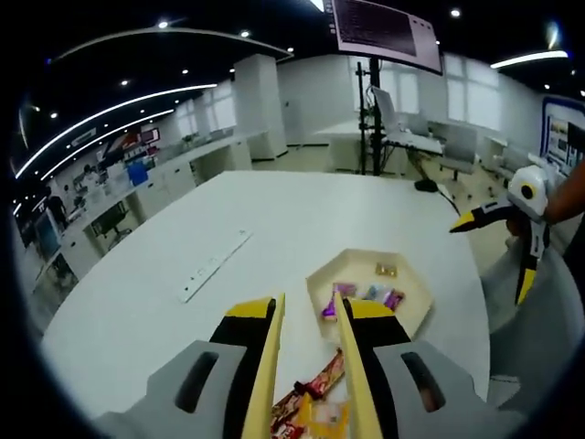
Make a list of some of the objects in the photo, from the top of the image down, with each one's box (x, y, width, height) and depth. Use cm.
- gray office chair: [408, 114, 22, 23], 339.8 cm
- gray office chair: [439, 126, 38, 73], 188.1 cm
- gray office chair: [209, 129, 17, 13], 401.0 cm
- white power strip: [177, 230, 75, 73], 39.3 cm
- beige octagonal tray: [306, 249, 127, 95], 37.0 cm
- gold wrapped candy: [376, 262, 22, 16], 34.0 cm
- purple wrapped candy: [321, 283, 36, 37], 30.8 cm
- purple wrapped candy: [383, 289, 22, 23], 27.2 cm

